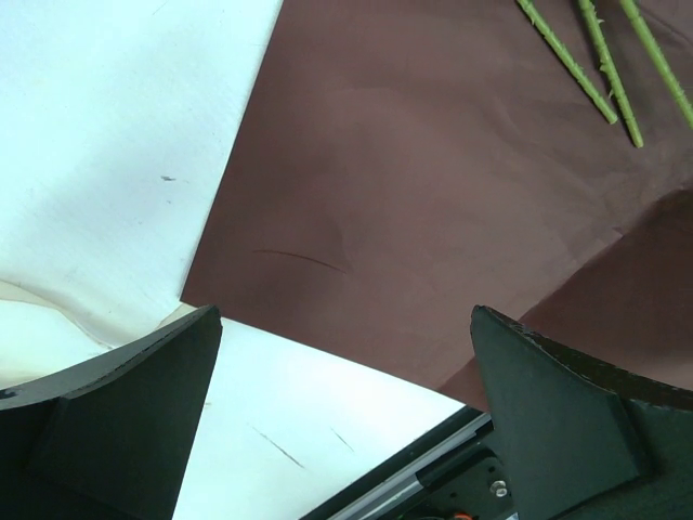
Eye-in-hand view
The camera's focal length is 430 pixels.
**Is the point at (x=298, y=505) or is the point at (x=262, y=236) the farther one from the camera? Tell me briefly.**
The point at (x=298, y=505).

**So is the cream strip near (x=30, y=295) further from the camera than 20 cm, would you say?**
yes

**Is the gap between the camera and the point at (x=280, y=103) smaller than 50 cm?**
yes

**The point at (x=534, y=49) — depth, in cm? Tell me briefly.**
It's 24.6 cm away.

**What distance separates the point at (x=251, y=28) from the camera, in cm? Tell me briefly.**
That's 22.0 cm.

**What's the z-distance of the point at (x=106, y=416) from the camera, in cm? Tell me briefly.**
It's 8.0 cm away.

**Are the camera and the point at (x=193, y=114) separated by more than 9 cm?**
yes

